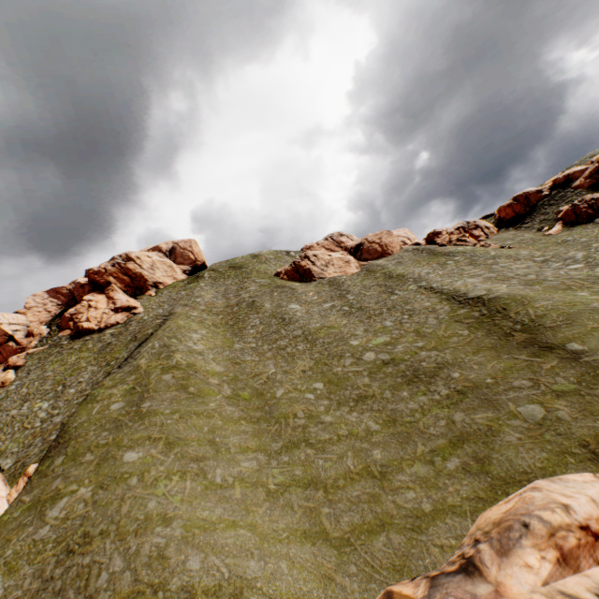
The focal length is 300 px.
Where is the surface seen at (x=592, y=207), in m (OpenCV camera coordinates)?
(41.88, -13.16, 42.75)

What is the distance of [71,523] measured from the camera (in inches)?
603

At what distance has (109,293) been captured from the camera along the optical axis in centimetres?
6172

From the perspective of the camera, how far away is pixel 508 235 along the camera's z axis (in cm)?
5156

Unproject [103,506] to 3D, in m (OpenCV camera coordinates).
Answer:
(-10.31, 10.90, 15.75)

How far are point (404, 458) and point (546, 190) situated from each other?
200ft

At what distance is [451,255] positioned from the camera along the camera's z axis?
44844 millimetres

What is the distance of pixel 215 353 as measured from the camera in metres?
34.5

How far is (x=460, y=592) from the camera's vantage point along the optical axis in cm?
912

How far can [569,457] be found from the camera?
14.1 m

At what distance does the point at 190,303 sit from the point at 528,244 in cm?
5515

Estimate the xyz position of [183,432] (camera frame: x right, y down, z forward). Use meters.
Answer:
(-8.18, 9.44, 21.20)

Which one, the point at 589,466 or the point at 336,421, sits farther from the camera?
the point at 336,421

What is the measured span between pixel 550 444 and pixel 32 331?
77.4 m

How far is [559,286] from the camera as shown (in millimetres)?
27797

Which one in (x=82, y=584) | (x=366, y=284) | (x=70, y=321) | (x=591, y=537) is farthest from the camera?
(x=70, y=321)

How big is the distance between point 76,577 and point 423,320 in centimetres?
3029

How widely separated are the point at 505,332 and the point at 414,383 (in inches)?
341

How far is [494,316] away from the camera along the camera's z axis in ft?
85.9

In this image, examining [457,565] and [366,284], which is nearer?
[457,565]

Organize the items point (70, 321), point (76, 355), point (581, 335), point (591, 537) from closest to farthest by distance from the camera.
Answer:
point (591, 537)
point (581, 335)
point (76, 355)
point (70, 321)

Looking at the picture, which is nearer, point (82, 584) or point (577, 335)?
point (82, 584)

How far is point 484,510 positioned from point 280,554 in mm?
9254
